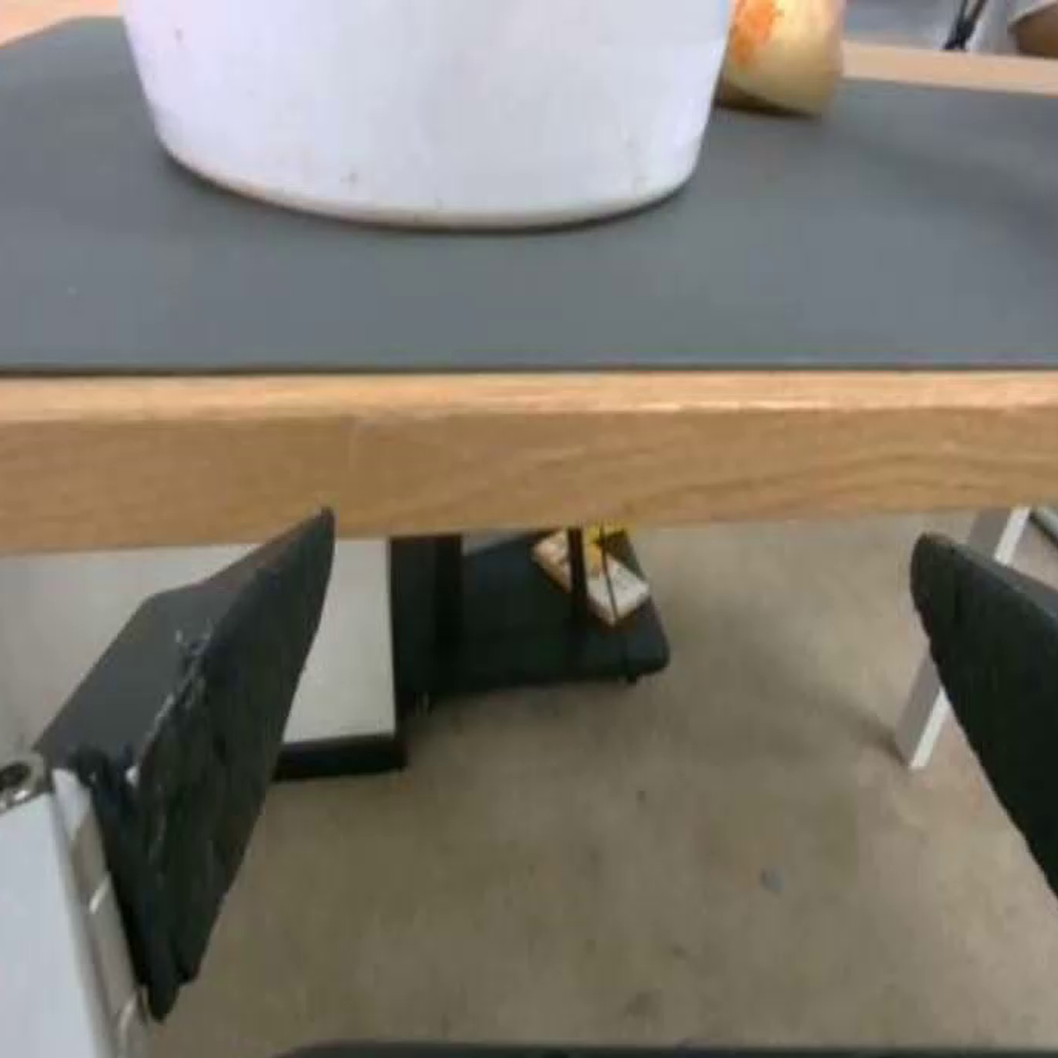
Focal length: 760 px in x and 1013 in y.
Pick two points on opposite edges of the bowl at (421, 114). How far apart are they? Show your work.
Actual span ≈ 17.2 cm
Opposite edges: (150, 114), (709, 114)
Span in the image = 709 - 150 = 559 px
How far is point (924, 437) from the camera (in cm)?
17.7
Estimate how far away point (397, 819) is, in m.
1.035
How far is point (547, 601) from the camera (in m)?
1.315
